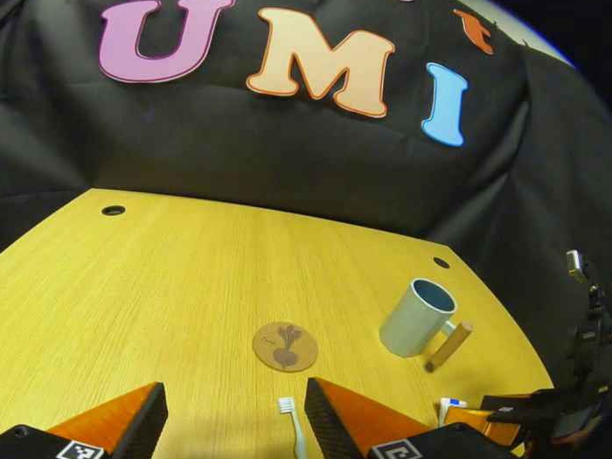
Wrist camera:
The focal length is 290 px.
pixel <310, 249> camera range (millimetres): 567
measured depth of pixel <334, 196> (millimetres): 722
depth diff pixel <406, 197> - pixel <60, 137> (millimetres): 313
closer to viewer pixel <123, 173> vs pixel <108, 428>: pixel <108, 428>
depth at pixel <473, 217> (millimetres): 817
